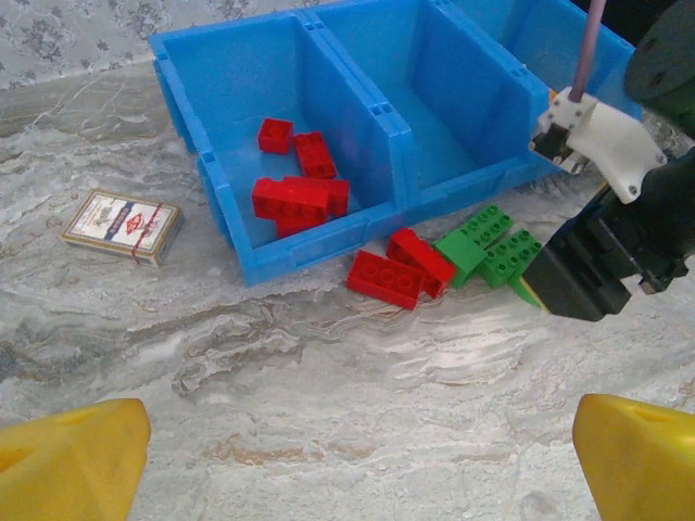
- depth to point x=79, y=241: 375 millimetres
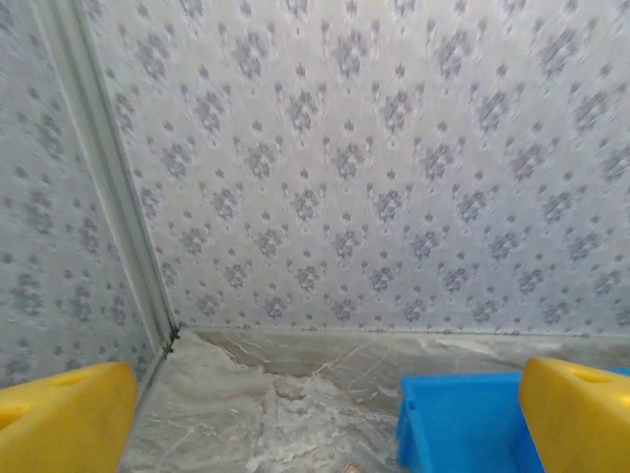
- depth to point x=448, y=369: 581 millimetres
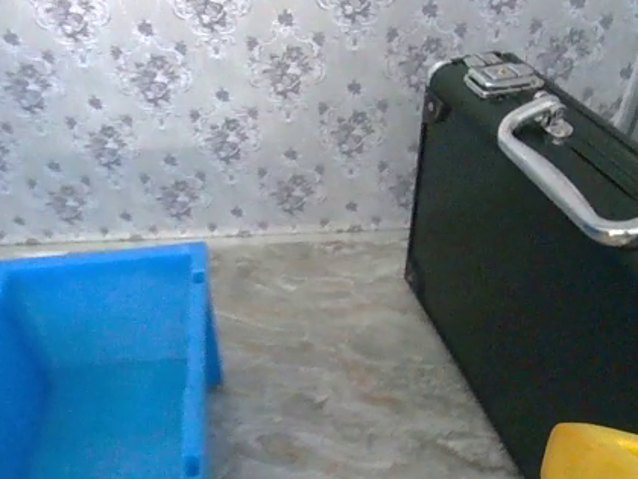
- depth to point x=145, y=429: 422 millimetres
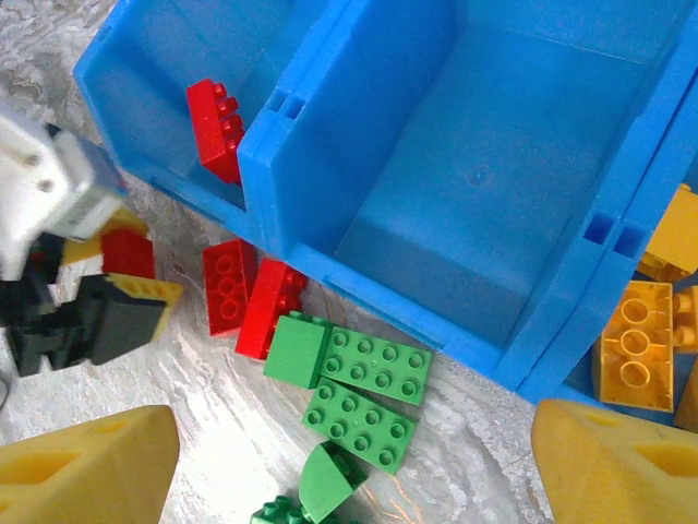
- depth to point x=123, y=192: 234 millimetres
